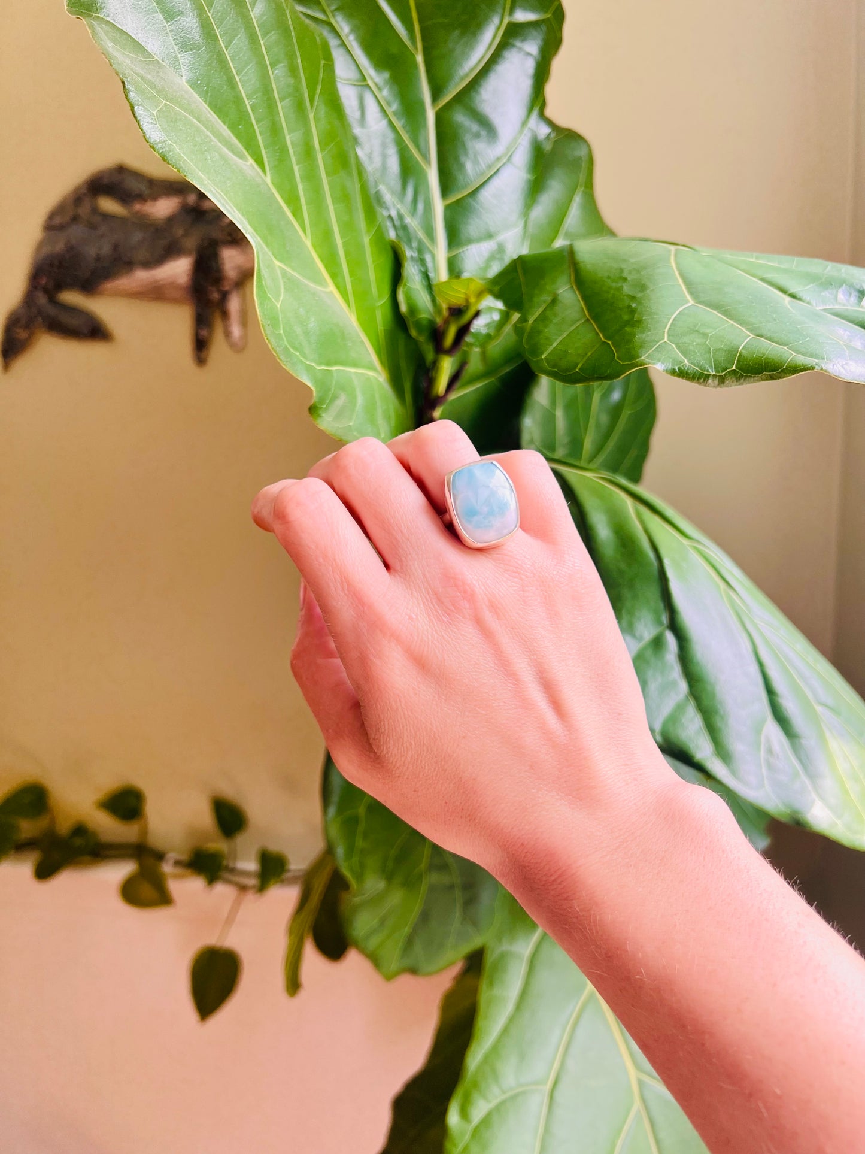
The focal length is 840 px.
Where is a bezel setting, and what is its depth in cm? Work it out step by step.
Pixel: (455, 515)
Opposite edges: (469, 460), (483, 548)
Size in the image = √((483 − 469)² + (548 − 460)²) = 89 px
True size ≈ 2.3 cm
Distance = focal length × true size ÷ size in the image = 840 × 2.3 ÷ 89 = 21.7 cm
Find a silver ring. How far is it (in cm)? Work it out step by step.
Pixel: (481, 505)
Opposite edges: (470, 462), (492, 547)
Size in the image = √((492 − 470)² + (547 − 462)²) = 88 px
True size ≈ 2.2 cm
Distance = focal length × true size ÷ size in the image = 840 × 2.2 ÷ 88 = 21.0 cm
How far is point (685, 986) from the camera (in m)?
0.191
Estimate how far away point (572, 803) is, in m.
0.214
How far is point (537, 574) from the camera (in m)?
0.224
